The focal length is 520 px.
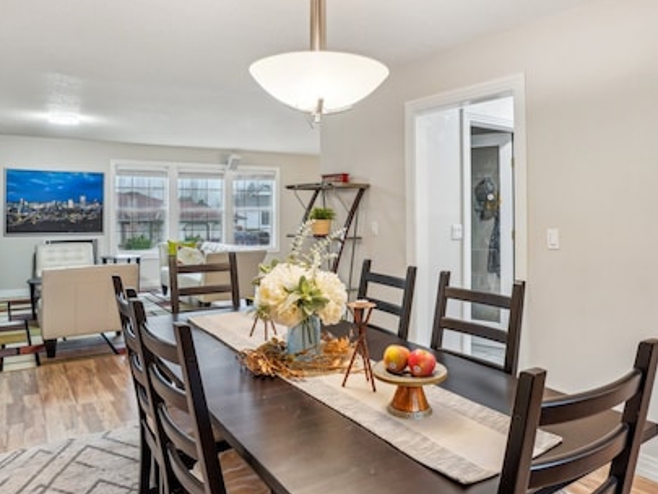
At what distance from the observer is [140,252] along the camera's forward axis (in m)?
8.16

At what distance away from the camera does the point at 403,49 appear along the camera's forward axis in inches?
136

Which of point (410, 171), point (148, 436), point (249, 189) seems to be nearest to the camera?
point (148, 436)

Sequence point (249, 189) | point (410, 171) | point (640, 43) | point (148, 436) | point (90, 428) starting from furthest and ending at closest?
point (249, 189)
point (410, 171)
point (90, 428)
point (640, 43)
point (148, 436)

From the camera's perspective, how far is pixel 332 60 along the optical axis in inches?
70.1

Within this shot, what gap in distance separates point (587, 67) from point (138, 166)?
7.03 m

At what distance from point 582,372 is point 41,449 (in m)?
2.90

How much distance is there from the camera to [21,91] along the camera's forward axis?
4686mm

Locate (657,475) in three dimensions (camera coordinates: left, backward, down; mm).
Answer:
(-1556, -2481, 1080)

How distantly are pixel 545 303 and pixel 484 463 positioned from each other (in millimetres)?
2067

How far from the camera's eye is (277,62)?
5.94 ft

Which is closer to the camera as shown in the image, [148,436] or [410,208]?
[148,436]

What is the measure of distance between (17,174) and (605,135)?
749 centimetres

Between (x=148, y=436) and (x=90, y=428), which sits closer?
(x=148, y=436)

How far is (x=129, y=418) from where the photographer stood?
3155mm

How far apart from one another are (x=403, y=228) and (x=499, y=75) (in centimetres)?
127

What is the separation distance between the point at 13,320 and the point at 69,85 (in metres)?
2.91

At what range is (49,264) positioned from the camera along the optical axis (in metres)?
7.03

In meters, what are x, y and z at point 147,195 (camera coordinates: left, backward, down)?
(2.94, -8.31, -0.84)

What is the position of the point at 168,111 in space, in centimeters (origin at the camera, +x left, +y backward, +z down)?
(178, -564, -150)

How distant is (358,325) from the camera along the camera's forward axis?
1.60 metres

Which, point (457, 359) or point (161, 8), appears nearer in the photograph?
point (457, 359)

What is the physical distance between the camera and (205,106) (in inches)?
212
